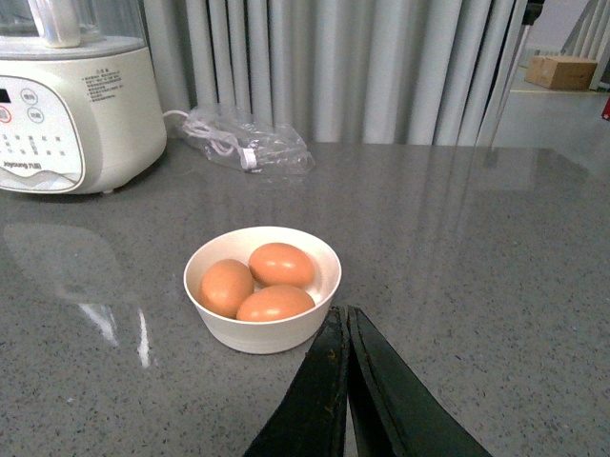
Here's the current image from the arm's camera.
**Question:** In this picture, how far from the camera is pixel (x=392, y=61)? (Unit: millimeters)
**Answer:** 625 millimeters.

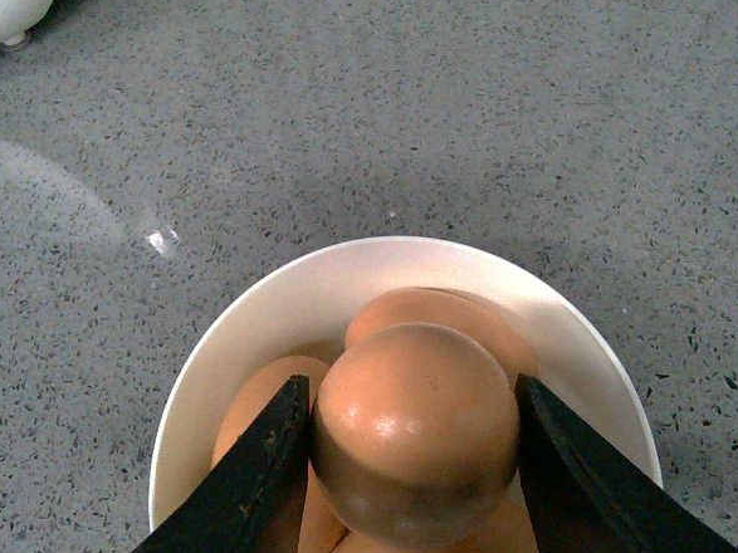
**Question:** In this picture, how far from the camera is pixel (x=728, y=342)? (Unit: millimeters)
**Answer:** 169 millimeters.

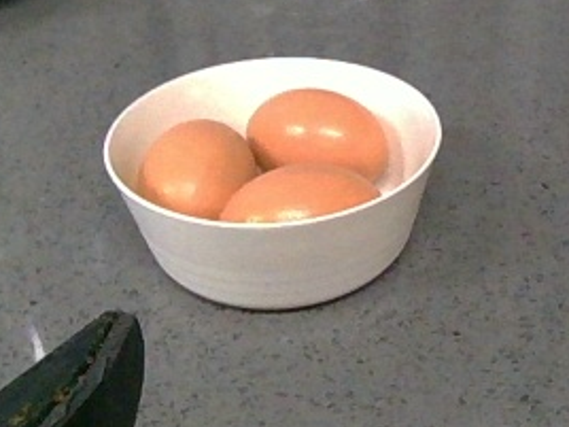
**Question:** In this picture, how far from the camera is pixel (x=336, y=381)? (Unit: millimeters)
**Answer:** 269 millimeters.

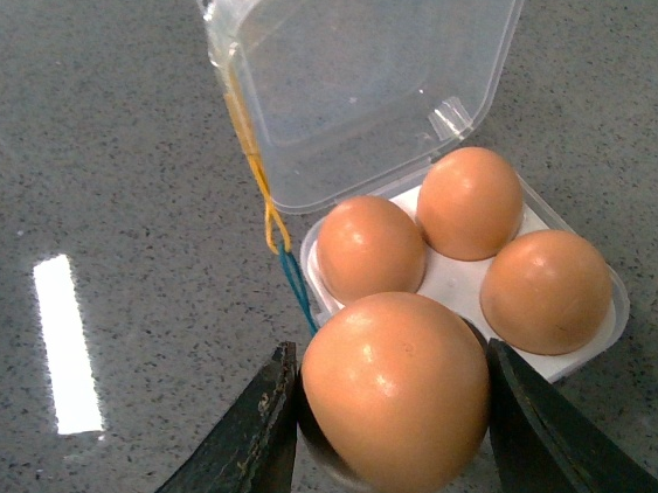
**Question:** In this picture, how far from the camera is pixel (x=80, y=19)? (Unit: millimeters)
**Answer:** 396 millimeters.

